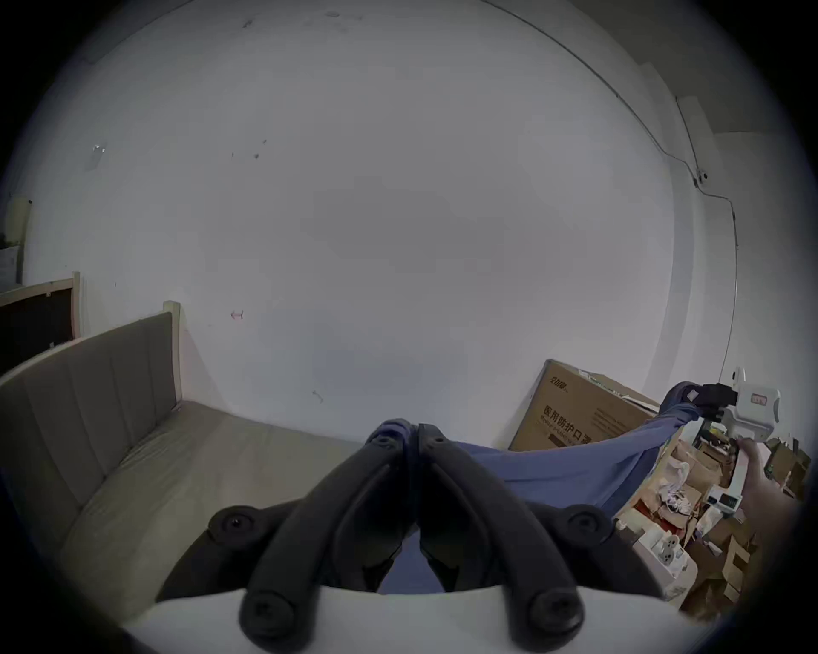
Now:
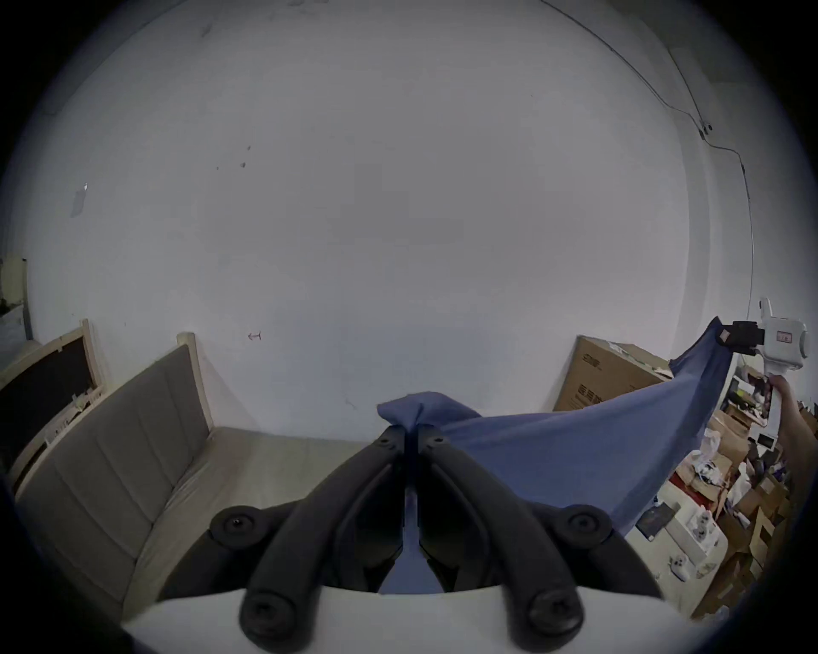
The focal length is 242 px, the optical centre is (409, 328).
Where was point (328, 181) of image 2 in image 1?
[329, 183]
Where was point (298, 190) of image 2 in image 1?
[301, 186]
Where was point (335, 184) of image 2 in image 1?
[335, 186]
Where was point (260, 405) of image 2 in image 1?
[230, 384]
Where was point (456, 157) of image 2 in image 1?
[446, 178]
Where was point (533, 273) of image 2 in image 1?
[507, 292]
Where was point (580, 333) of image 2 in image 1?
[550, 358]
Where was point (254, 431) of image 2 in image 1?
[220, 411]
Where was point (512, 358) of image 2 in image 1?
[479, 372]
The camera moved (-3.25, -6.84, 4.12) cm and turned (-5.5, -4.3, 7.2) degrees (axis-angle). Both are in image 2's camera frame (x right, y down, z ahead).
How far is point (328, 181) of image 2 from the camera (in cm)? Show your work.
Match in image 1: (329, 183)
Lens distortion: too large to triangulate
Estimated depth ~ 59.4 cm
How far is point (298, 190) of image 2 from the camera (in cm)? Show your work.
Match in image 1: (301, 186)
Lens distortion: too large to triangulate
Estimated depth ~ 58.6 cm
